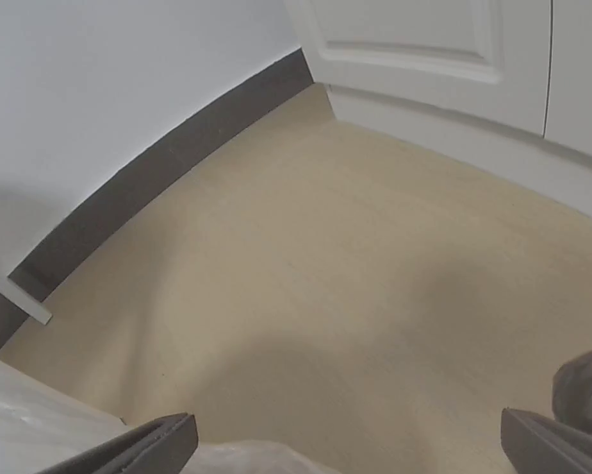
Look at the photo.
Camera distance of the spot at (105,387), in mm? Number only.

408

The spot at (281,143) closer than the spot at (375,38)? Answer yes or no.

no

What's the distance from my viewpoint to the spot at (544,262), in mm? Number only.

278

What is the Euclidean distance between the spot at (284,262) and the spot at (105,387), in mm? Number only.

308

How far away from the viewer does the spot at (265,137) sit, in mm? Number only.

688

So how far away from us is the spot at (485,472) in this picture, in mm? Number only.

189

